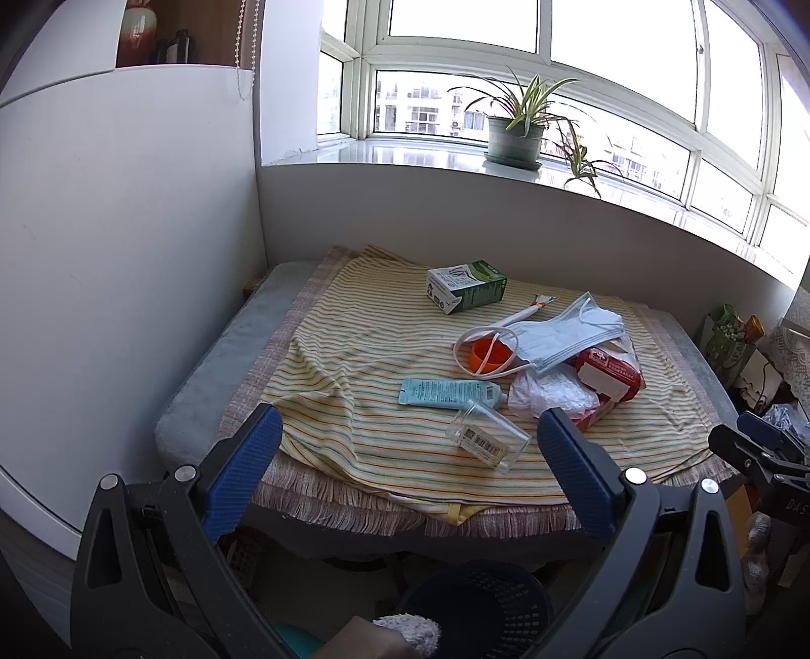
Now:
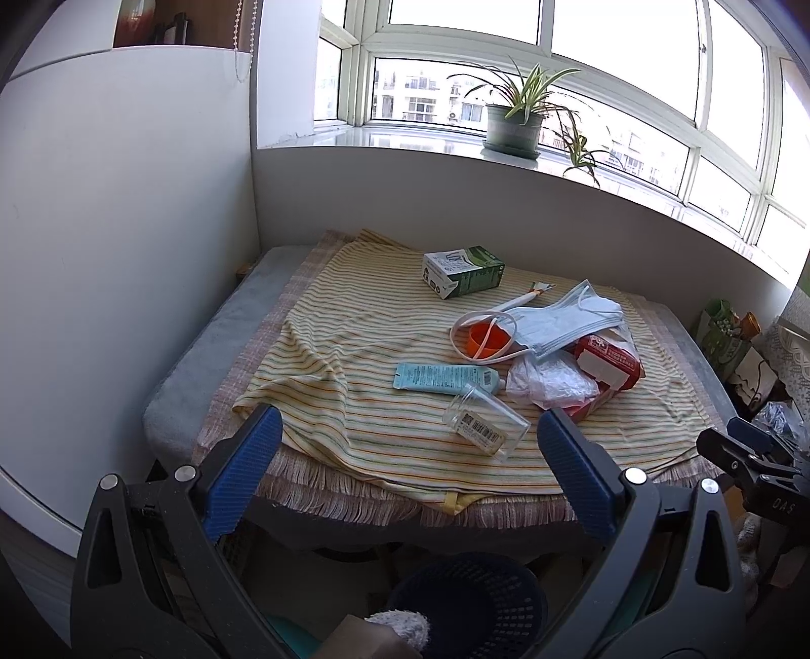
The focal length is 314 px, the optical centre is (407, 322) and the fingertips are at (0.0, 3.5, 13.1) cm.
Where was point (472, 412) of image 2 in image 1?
[474, 426]
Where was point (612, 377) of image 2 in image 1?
[612, 389]
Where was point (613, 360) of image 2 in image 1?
[613, 372]
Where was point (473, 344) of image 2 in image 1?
[476, 360]
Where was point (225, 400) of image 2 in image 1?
[235, 415]
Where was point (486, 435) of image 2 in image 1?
[487, 448]
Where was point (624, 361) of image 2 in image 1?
[624, 372]
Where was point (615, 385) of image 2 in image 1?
[616, 397]
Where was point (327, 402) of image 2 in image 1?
[334, 417]
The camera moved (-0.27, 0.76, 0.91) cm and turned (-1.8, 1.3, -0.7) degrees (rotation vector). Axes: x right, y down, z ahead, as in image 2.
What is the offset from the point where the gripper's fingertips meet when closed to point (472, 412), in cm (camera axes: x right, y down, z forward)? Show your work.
Match in image 1: (474, 426)
Lens distortion: small
Corrected for the turn = (474, 426) rotated by (1.8, -1.3, 0.7) degrees = (465, 415)
Parallax in x = 465 - 472 = -7 px, too small to triangulate
Depth ≈ 22.9 cm
Right of the camera ≈ 5.0 cm
Down from the camera ≈ 6.8 cm
Offset = (right, down, depth) - fingertips = (5.0, 6.8, 22.9) - (0.0, 3.5, 13.1) = (5.0, 3.3, 9.8) cm
Would the fingertips close on that exact spot? no
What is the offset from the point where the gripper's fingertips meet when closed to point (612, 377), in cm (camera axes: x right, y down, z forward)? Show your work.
Match in image 1: (612, 389)
Lens distortion: too large to triangulate
Depth ≈ 26.3 cm
Right of the camera ≈ 20.7 cm
Down from the camera ≈ 5.5 cm
Offset = (right, down, depth) - fingertips = (20.7, 5.5, 26.3) - (0.0, 3.5, 13.1) = (20.7, 2.0, 13.2) cm
Would the fingertips close on that exact spot? no
